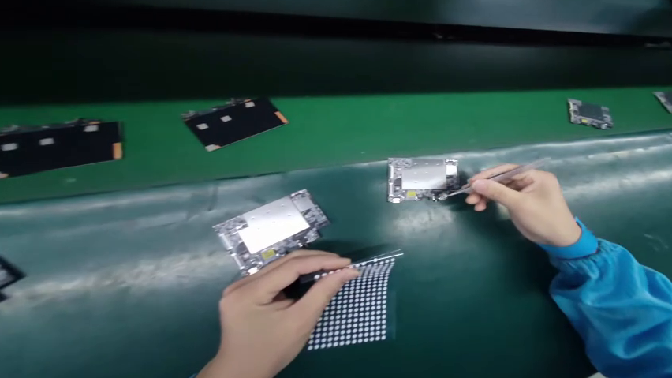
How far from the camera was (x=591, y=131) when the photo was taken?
12.22 inches

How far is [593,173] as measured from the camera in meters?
0.295

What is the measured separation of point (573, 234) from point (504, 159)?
15.3cm

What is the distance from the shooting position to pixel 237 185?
321mm

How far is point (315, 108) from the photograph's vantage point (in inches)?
13.75

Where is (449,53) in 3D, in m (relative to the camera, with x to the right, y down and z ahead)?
(0.202, -0.334, 0.387)

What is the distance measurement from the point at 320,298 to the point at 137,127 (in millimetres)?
318

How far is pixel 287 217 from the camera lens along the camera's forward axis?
31.1cm

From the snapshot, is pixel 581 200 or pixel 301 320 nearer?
pixel 301 320

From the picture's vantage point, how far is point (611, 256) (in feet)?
0.617

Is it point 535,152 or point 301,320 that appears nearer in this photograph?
point 301,320

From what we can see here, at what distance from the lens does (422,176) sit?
0.993 feet

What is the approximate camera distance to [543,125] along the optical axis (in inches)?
12.62

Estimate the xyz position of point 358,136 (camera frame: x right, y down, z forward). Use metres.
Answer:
(0.028, -0.090, 0.331)

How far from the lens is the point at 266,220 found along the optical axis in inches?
12.32

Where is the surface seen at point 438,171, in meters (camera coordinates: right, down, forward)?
(0.128, -0.026, 0.301)

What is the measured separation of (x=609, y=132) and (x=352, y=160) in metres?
0.461

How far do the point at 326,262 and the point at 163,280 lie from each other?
0.537ft

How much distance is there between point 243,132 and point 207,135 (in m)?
0.038

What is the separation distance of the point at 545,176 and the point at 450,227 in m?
0.138
